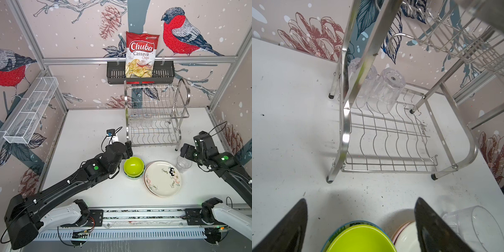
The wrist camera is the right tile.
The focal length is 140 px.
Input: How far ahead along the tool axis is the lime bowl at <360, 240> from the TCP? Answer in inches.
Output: 2.0 in.
